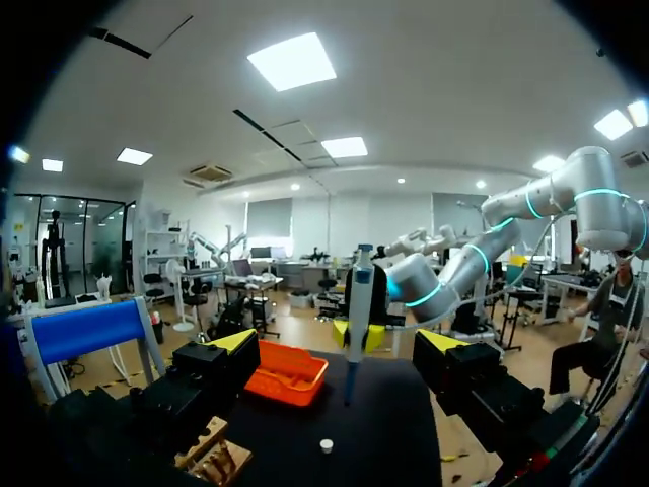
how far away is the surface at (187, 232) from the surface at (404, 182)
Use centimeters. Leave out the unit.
498.7
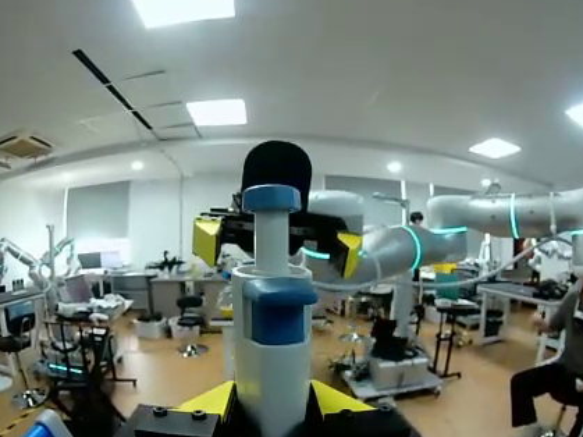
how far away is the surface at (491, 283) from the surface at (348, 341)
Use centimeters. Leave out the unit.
232.3
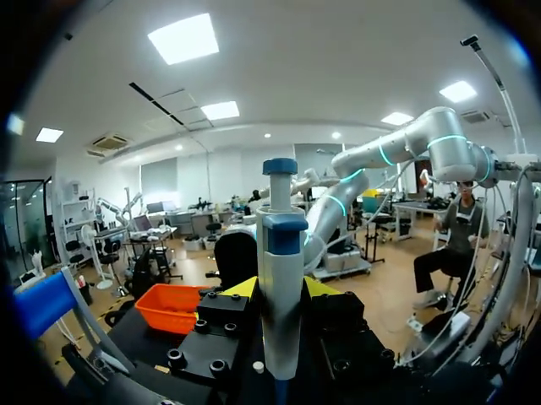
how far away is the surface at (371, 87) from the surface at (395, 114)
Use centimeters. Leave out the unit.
127.5
